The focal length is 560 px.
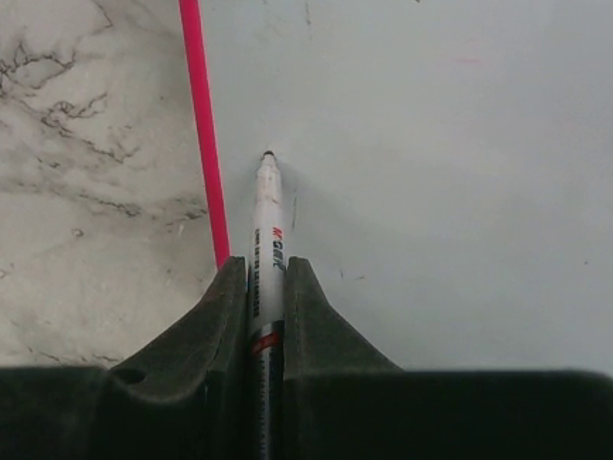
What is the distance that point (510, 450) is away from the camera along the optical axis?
0.110ft

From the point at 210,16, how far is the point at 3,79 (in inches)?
6.61

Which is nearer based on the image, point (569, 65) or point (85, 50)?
point (569, 65)

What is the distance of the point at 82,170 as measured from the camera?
0.889ft

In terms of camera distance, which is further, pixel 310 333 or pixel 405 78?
pixel 405 78

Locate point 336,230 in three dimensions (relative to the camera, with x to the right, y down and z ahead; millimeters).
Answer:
(10, 0, 198)

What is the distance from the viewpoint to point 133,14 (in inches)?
10.69

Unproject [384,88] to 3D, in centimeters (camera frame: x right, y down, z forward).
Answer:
(2.4, -4.4, 16.9)

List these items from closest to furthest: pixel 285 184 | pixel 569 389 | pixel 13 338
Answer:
pixel 569 389
pixel 285 184
pixel 13 338

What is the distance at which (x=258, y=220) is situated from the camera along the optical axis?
0.151 meters

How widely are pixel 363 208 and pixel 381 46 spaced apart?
0.056 metres

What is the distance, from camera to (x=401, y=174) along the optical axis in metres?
0.185

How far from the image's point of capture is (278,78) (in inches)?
6.66

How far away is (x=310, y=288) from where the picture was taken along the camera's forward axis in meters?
0.117

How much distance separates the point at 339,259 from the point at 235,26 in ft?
0.293

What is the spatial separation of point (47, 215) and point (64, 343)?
0.063 meters

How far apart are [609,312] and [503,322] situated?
0.126 ft

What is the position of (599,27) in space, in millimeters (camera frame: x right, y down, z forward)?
(84, -58, 156)

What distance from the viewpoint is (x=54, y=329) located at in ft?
0.886

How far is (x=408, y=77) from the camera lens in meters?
0.167

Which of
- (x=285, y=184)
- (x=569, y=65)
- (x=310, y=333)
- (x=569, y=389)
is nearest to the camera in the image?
(x=569, y=389)

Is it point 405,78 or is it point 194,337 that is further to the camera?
point 405,78

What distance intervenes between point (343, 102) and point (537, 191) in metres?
0.072
